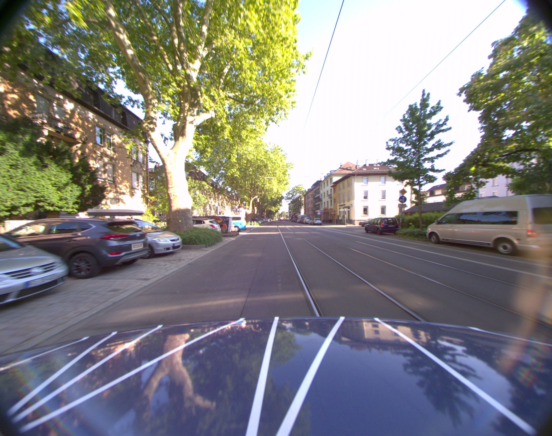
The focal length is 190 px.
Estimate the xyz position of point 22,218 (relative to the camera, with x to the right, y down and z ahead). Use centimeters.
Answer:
(-1735, -12, 1323)

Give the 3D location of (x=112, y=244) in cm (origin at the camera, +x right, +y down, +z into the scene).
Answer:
(-458, 69, 540)

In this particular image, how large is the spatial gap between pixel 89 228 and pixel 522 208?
14805 mm

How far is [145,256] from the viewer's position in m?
6.69

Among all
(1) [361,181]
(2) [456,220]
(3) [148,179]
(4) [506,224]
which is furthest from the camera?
(1) [361,181]

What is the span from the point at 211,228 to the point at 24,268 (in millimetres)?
10678

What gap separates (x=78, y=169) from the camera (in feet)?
41.0

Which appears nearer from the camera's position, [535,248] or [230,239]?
[535,248]

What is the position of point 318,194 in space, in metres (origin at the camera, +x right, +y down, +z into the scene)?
(15.06, -9.26, 70.36)

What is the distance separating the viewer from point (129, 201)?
2292cm

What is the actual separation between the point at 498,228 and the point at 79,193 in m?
22.4

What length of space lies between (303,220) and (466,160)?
155 feet

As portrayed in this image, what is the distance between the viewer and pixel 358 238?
49.1 ft

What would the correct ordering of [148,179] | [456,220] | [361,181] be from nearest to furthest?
[456,220]
[148,179]
[361,181]

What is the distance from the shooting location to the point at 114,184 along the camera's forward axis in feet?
68.0

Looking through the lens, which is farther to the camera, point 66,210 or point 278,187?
point 278,187

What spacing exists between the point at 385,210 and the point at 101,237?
41.2 meters

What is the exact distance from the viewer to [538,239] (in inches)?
277

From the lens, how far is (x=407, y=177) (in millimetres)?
13685

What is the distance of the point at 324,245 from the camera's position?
11349mm

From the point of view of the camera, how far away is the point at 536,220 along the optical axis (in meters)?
8.13

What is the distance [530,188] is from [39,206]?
102 feet
